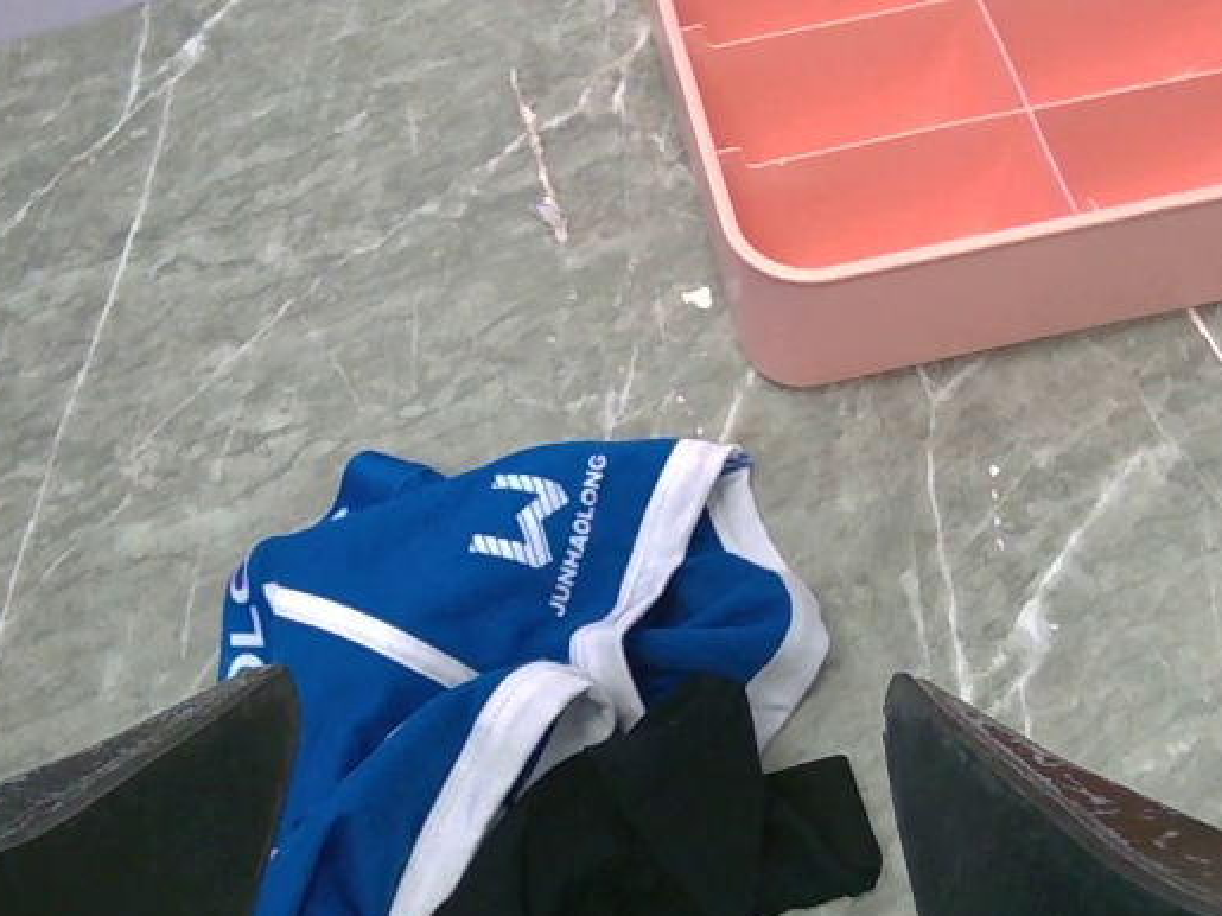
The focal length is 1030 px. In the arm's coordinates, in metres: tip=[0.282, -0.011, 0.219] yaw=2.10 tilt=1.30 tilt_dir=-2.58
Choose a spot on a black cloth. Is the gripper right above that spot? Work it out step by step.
Black cloth: pixel (663, 843)
Going straight down, the gripper lands at: (659, 862)
Gap right in the image ≈ 0.001 m
Gap up in the image ≈ 0.004 m
Image right, in the arm's axes = (cos(yaw), sin(yaw)) = (cos(2.10), sin(2.10)) = (-0.505, 0.863)
Image up, in the arm's axes = (-sin(yaw), cos(yaw)) = (-0.863, -0.505)
Move = gap right · image right + gap up · image up = 0.001 · (-0.505, 0.863) + 0.004 · (-0.863, -0.505) = (-0.004, -0.001) m
Target = tip + move = (0.282, -0.011) + (-0.004, -0.001) = (0.278, -0.012) m
Distance to move = √((-0.004)² + (-0.001)²) = 0.004 m
Lined up (within 0.02 m)? 0.004 < 0.02, so yes
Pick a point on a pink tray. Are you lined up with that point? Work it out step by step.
Pink tray: pixel (1004, 172)
Going straight down, the gripper lands at: (659, 862)
Gap right in the image ≈ 0.127 m
Gap up in the image ≈ 0.243 m
Image right, in the arm's axes = (cos(yaw), sin(yaw)) = (cos(2.10), sin(2.10)) = (-0.505, 0.863)
Image up, in the arm's axes = (-sin(yaw), cos(yaw)) = (-0.863, -0.505)
Move = gap right · image right + gap up · image up = 0.127 · (-0.505, 0.863) + 0.243 · (-0.863, -0.505) = (-0.274, -0.013) m
Target = tip + move = (0.282, -0.011) + (-0.274, -0.013) = (0.008, -0.024) m
Distance to move = √((-0.274)² + (-0.013)²) = 0.274 m
Lined up (within 0.02 m)? 0.274 ≥ 0.02, so no
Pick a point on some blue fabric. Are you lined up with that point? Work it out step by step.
Blue fabric: pixel (480, 558)
Going straight down, the gripper lands at: (659, 862)
Gap right in the image ≈ -0.062 m
Gap up in the image ≈ 0.101 m
Image right, in the arm's axes = (cos(yaw), sin(yaw)) = (cos(2.10), sin(2.10)) = (-0.505, 0.863)
Image up, in the arm's axes = (-sin(yaw), cos(yaw)) = (-0.863, -0.505)
Move = gap right · image right + gap up · image up = -0.062 · (-0.505, 0.863) + 0.101 · (-0.863, -0.505) = (-0.056, -0.105) m
Target = tip + move = (0.282, -0.011) + (-0.056, -0.105) = (0.226, -0.116) m
Distance to move = √((-0.056)² + (-0.105)²) = 0.119 m
Lined up (within 0.02 m)? 0.119 ≥ 0.02, so no
